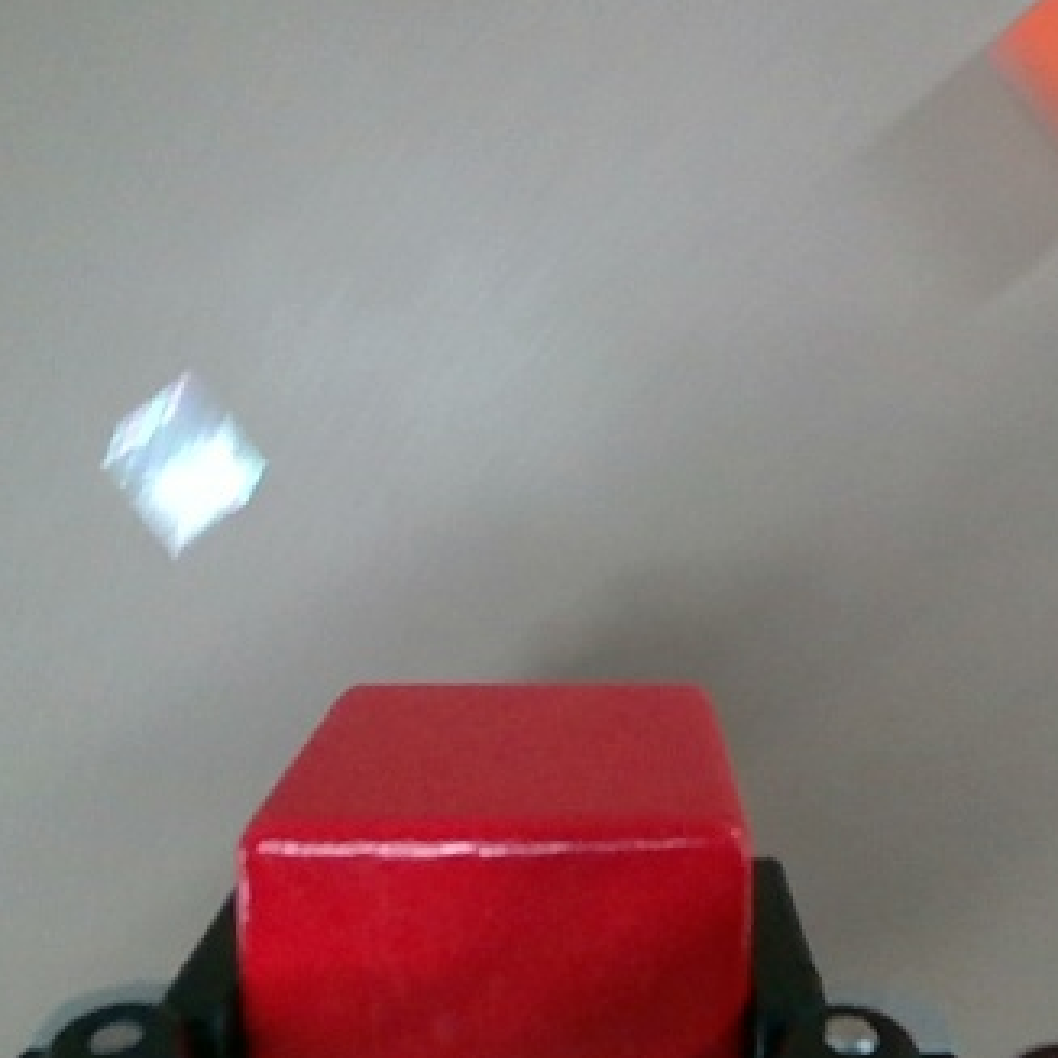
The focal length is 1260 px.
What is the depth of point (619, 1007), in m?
0.121
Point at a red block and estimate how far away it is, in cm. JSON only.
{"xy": [493, 878], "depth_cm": 12.0}
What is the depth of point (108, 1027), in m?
0.115
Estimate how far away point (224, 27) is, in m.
0.305
